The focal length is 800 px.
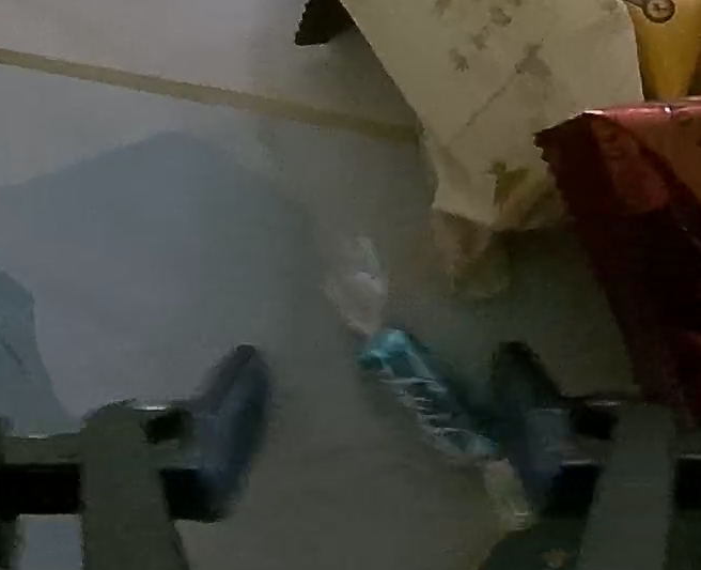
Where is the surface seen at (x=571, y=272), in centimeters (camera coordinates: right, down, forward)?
(4.8, -0.2, 17.0)

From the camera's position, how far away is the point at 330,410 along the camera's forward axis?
0.169 metres

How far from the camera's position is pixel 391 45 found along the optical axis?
0.475 feet

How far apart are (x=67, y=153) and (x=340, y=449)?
0.090 m

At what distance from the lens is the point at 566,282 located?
169 mm

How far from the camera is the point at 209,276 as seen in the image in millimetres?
172

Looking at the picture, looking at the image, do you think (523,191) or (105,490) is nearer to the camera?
(105,490)

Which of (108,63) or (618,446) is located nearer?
(618,446)

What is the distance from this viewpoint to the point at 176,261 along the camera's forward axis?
173 mm

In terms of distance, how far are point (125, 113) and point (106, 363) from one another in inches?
2.23

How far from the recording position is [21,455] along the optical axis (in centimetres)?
9.4

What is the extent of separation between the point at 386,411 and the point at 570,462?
74mm

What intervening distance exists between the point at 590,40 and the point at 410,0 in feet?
0.109

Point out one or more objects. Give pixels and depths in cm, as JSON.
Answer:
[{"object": "blue candy", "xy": [419, 398], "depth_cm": 16.4}]

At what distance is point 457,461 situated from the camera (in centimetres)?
16.2

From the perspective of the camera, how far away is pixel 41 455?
0.095 metres

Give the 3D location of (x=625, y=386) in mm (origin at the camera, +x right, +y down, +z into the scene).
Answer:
(60, 23, 168)
